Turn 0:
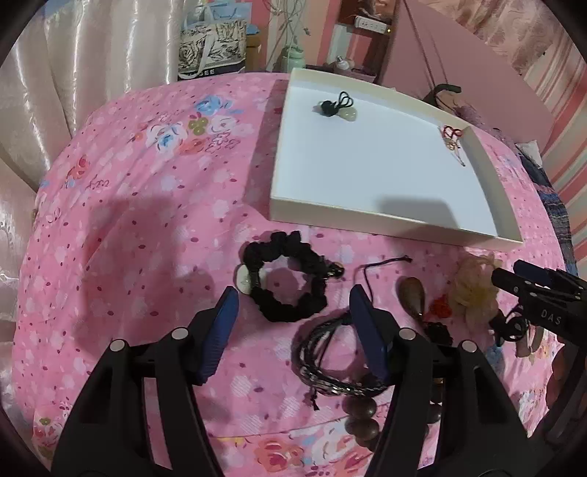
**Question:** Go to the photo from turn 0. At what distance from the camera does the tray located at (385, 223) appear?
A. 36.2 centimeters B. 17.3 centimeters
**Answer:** B

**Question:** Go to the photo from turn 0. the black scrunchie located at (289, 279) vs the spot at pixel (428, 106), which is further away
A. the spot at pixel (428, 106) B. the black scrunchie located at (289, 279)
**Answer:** A

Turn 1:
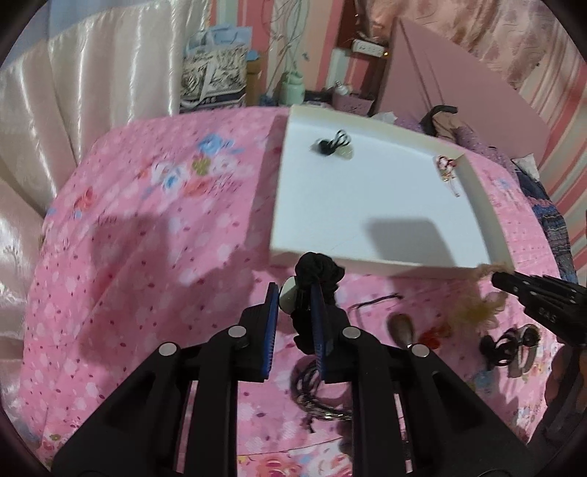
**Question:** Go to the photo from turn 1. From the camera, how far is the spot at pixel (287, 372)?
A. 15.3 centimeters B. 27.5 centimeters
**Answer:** A

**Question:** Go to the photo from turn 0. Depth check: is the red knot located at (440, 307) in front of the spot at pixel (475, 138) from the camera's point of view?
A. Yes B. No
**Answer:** A

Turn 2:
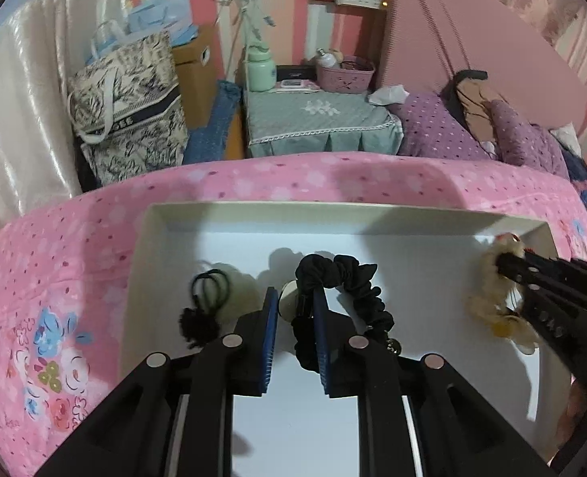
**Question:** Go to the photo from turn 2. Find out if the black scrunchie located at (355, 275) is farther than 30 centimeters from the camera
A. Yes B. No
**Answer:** B

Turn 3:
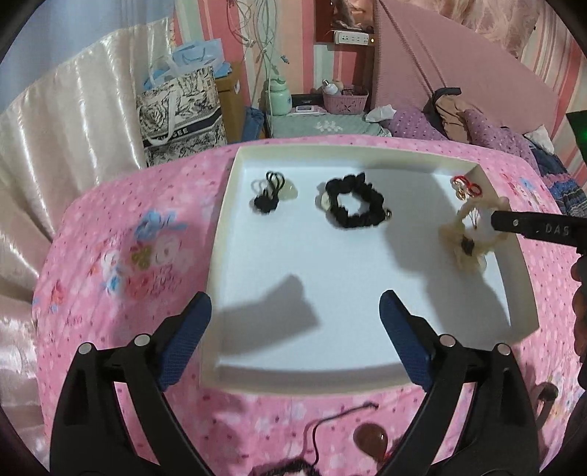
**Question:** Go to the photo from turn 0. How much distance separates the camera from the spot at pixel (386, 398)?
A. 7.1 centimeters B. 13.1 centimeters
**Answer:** B

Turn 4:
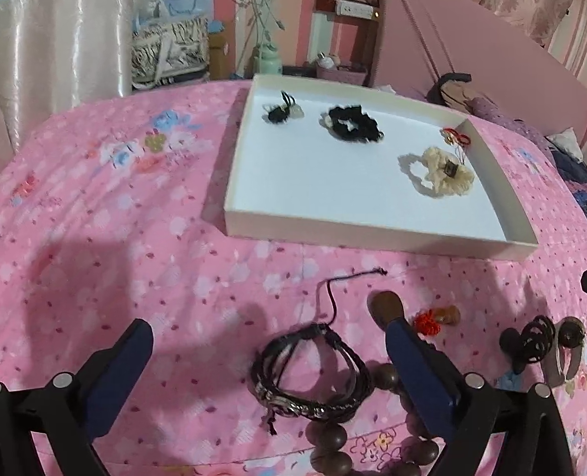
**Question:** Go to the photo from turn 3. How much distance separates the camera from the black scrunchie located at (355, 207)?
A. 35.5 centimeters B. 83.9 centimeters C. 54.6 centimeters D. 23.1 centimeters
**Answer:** D

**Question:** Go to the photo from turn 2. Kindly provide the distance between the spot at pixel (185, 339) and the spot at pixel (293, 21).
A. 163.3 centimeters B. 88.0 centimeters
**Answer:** B

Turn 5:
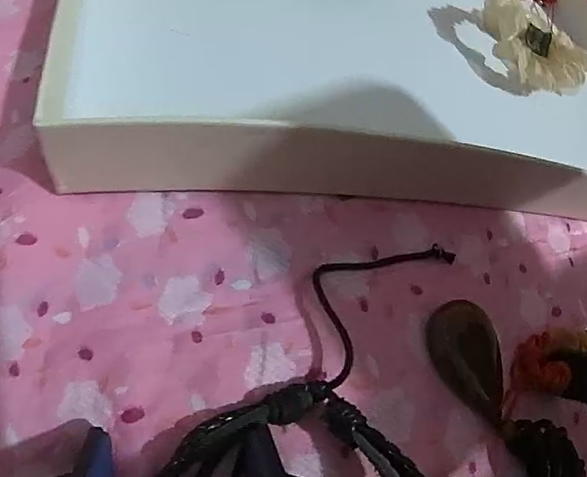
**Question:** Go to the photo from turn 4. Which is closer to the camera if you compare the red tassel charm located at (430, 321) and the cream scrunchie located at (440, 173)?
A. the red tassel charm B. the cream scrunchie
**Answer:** A

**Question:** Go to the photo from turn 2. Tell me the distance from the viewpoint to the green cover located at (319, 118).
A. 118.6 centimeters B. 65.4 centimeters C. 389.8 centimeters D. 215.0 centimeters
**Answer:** B

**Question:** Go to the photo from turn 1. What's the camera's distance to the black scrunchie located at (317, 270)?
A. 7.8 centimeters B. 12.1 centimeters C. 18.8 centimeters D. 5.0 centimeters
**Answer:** B

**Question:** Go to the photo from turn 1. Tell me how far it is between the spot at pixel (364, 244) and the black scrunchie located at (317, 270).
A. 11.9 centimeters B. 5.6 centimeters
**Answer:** A

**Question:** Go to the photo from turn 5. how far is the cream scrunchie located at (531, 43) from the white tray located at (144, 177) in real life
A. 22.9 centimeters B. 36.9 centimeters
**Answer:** A

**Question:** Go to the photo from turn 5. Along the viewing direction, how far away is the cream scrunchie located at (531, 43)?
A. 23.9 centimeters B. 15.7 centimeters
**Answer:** A

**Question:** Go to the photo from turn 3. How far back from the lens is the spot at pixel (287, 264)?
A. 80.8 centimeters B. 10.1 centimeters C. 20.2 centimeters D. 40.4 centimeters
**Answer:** C

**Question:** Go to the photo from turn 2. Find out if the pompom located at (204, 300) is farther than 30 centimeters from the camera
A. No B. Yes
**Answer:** A

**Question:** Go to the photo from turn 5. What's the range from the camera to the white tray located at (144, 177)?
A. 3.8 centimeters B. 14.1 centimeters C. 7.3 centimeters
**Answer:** B

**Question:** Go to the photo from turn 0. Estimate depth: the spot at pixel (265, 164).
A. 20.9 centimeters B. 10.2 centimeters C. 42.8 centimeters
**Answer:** A

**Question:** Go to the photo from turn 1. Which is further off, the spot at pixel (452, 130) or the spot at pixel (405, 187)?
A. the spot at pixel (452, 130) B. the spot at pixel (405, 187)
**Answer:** A

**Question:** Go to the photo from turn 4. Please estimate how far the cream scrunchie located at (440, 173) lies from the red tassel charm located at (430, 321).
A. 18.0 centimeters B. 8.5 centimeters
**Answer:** A

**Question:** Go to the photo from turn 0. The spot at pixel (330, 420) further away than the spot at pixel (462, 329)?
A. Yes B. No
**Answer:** B

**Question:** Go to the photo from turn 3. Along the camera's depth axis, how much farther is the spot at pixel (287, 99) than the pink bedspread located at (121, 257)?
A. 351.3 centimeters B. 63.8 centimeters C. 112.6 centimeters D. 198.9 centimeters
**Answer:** B

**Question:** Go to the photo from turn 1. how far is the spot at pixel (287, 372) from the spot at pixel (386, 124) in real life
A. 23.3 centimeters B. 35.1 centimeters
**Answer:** B

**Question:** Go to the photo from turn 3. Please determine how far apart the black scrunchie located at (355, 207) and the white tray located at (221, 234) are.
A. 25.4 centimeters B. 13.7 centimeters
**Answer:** B

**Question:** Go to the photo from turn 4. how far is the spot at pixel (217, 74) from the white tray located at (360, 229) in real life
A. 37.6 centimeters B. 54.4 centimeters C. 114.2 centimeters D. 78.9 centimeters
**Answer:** D

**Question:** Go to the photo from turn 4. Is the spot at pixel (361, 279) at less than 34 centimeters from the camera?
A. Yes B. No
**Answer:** A

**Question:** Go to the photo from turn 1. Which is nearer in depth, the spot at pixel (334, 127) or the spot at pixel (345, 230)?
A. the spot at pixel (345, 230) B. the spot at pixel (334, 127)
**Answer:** A

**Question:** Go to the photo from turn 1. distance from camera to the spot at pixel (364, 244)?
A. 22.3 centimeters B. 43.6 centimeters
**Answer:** A

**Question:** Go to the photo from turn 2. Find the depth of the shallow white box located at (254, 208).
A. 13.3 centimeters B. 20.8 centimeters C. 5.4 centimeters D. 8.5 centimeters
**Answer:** A

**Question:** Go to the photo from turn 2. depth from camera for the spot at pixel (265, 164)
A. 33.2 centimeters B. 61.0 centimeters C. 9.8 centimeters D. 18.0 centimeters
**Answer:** D

